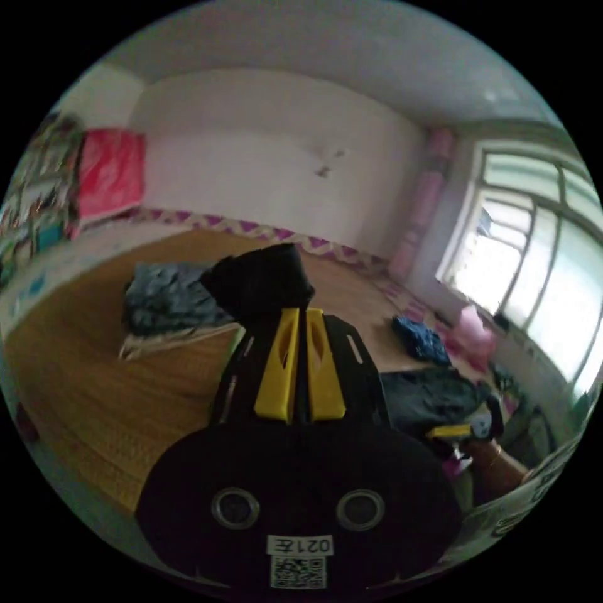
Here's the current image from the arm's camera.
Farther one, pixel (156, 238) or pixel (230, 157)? Pixel (230, 157) is the farther one.
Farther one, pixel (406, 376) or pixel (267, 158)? Pixel (267, 158) is the farther one.
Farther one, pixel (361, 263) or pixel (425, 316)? Pixel (361, 263) is the farther one.
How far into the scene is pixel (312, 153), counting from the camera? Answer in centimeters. The depth is 165 cm.
